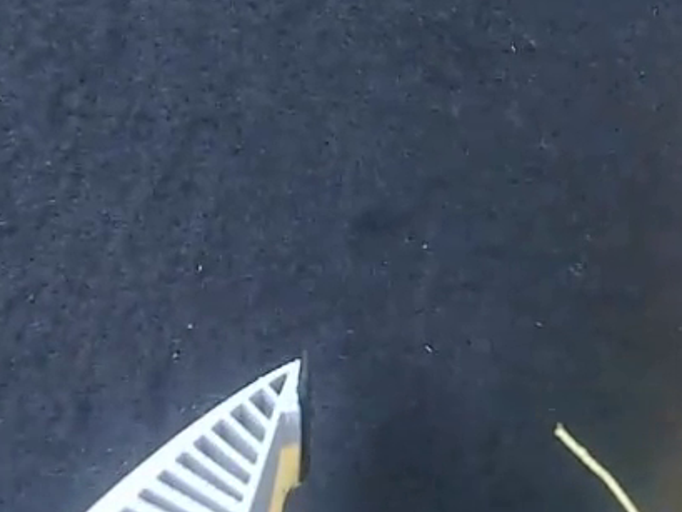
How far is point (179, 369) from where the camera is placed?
0.518 feet

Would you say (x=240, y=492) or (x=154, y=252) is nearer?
(x=240, y=492)

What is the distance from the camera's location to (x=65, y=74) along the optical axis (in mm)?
178

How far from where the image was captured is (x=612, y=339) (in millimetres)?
165

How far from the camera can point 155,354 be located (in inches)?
6.25

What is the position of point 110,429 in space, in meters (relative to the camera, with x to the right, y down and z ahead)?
(-0.045, 0.034, 0.153)

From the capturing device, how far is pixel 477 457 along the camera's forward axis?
0.155 metres

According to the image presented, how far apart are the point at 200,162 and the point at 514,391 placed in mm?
86

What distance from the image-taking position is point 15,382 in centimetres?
15.5

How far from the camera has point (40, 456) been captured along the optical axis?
0.495 feet

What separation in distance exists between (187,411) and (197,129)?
0.064 metres

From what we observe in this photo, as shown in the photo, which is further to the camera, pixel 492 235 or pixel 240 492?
pixel 492 235

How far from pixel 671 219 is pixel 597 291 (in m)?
0.027

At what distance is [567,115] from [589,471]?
85 millimetres

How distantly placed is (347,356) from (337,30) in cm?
8.1

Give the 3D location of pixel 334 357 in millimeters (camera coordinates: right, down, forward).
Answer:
(-1, 22, 161)

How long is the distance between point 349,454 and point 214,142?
0.249ft

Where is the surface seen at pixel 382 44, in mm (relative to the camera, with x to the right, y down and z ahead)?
(10, -52, 187)

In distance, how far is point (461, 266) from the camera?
169mm

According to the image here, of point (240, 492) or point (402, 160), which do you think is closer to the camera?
point (240, 492)

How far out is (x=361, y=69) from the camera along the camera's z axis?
7.25 inches
